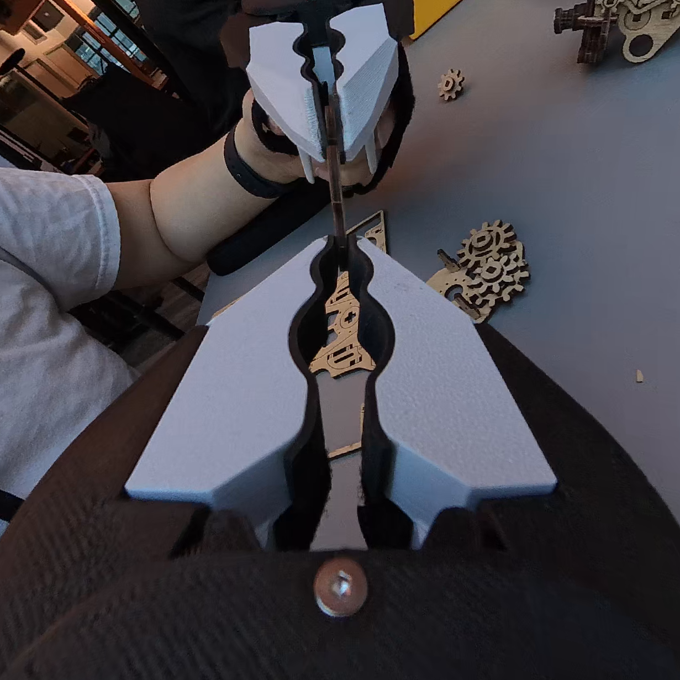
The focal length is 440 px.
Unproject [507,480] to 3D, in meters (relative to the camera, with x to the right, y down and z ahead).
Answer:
(0.025, 0.020, 0.068)

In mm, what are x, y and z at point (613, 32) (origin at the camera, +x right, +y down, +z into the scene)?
(162, -182, 234)

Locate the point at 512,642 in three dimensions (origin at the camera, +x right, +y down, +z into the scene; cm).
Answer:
(1.8, 3.0, 5.1)

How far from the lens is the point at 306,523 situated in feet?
0.68

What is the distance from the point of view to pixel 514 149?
0.24 metres

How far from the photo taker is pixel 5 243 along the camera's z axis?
34.9cm

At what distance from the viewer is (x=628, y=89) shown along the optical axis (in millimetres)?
207

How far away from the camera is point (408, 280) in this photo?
108 millimetres

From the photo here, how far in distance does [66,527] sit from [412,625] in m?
0.05

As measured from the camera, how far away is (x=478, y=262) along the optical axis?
0.21 meters

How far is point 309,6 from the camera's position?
19.0 cm

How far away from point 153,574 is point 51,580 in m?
0.01

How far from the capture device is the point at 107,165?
2.28 metres

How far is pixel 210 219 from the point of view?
40.0 centimetres
